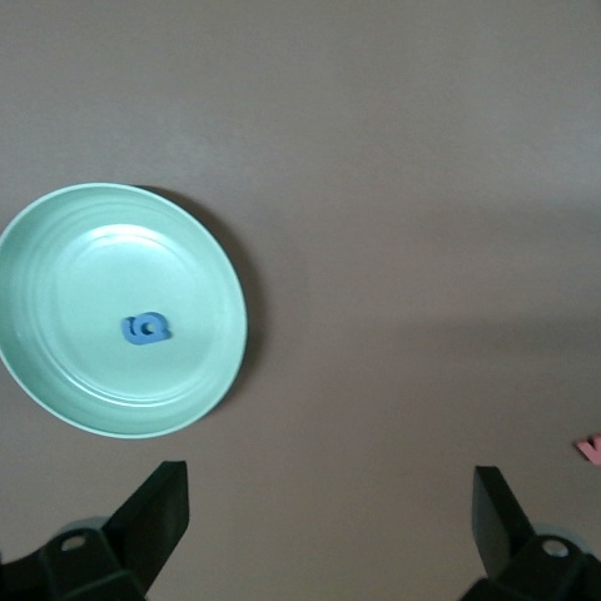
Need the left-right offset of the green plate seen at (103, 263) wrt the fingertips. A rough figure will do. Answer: Left: 19 cm.
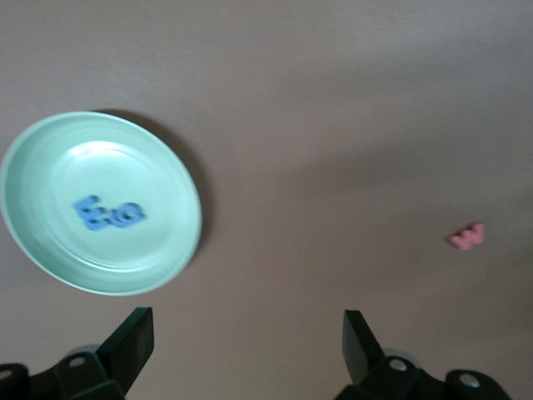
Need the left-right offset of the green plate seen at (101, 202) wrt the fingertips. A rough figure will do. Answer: Left: 17 cm.
